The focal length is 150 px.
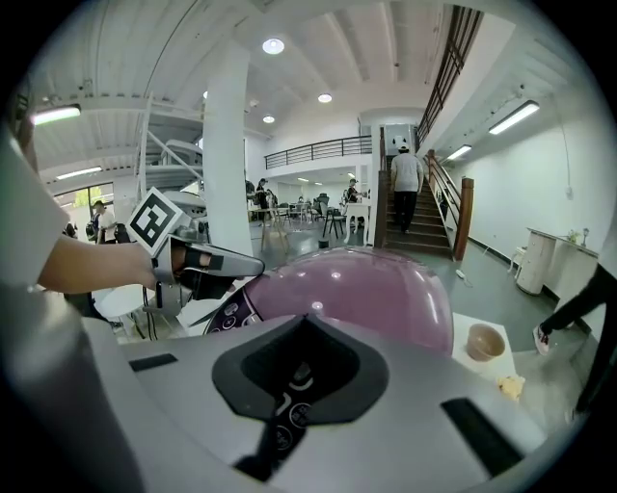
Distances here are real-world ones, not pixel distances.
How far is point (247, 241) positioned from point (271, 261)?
3.891 feet

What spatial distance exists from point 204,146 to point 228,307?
1288 millimetres

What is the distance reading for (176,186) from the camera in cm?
138.0

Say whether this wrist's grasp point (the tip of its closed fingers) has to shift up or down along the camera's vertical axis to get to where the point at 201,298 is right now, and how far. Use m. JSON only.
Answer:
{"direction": "down", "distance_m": 0.034}

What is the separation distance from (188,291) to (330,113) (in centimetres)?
831.2

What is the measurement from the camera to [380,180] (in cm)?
204.7

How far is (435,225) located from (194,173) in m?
3.67

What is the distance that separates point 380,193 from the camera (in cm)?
211.1

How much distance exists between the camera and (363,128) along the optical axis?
18.247 ft

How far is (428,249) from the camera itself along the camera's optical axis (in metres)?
2.10

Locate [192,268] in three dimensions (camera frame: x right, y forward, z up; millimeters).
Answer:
(-150, 158, -31)

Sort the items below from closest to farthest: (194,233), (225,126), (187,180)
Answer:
(194,233) < (225,126) < (187,180)

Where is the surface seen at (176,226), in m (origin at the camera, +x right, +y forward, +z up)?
(-0.158, 0.140, 0.021)

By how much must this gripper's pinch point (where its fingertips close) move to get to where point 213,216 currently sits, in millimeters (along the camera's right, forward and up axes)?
(-707, 870, 267)

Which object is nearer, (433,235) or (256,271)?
(256,271)

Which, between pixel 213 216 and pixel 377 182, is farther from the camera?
pixel 377 182

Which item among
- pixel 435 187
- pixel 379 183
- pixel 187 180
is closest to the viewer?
pixel 187 180

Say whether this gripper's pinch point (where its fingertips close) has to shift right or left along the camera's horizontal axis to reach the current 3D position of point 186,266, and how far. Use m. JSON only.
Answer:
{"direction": "left", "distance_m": 0.150}

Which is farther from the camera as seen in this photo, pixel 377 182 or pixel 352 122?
pixel 352 122

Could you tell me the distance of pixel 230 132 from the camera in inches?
34.31

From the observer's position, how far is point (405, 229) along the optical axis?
2.52m

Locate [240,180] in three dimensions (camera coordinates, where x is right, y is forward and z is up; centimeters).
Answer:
(-53.3, 103.4, 50.4)

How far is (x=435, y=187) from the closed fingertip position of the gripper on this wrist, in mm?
4727

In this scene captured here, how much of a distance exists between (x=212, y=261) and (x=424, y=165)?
576.5 centimetres

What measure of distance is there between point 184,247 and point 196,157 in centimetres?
132.8

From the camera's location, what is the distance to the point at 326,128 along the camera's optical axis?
580.9 cm

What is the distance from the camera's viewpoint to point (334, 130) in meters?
5.73
